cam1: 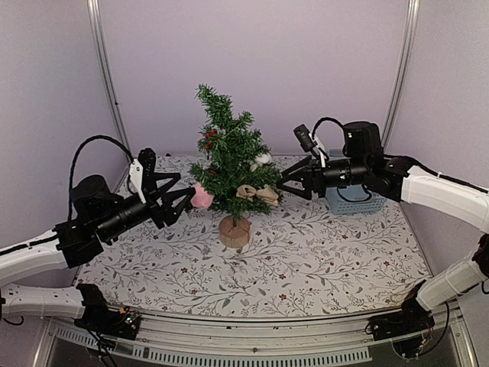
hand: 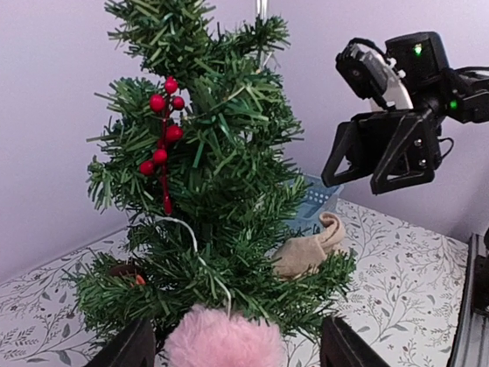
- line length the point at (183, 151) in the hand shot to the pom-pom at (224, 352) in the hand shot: 107 mm
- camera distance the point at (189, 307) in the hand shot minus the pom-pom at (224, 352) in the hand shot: 20 mm
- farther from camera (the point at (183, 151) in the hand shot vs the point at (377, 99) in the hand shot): the point at (377, 99) in the hand shot
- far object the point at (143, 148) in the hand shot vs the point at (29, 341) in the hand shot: the point at (29, 341) in the hand shot
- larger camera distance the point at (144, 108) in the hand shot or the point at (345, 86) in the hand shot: the point at (345, 86) in the hand shot
